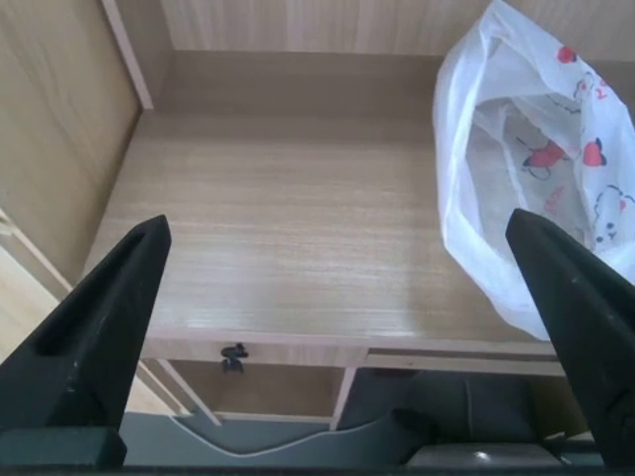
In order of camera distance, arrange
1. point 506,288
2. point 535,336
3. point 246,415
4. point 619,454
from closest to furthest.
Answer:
1. point 619,454
2. point 506,288
3. point 535,336
4. point 246,415

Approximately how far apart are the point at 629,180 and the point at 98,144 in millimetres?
570

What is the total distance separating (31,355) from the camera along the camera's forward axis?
0.078m

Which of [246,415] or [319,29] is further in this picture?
[246,415]

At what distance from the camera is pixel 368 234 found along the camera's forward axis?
0.513 m

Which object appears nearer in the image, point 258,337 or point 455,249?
point 455,249

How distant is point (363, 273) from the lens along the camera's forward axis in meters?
0.483

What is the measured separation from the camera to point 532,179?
56.9 cm

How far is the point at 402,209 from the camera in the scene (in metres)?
0.537

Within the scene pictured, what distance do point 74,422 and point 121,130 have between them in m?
0.568

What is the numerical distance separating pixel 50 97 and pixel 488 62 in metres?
0.493

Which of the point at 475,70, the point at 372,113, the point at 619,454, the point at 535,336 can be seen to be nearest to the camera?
the point at 619,454

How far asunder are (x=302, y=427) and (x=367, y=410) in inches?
6.45

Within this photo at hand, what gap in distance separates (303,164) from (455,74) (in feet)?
0.671

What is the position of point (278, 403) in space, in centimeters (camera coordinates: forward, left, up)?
(97.3, 8.9, -37.1)

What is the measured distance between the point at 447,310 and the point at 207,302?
0.250 metres

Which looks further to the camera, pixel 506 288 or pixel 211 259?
pixel 211 259

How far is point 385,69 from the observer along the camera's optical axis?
0.694 meters

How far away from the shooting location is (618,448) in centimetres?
8.8

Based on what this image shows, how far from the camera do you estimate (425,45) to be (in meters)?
0.699

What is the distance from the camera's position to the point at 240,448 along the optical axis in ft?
3.340

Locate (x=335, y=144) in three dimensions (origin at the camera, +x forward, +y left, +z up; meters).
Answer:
(0.594, -0.022, 0.123)

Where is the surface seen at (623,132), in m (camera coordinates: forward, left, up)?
(0.458, -0.304, 0.105)
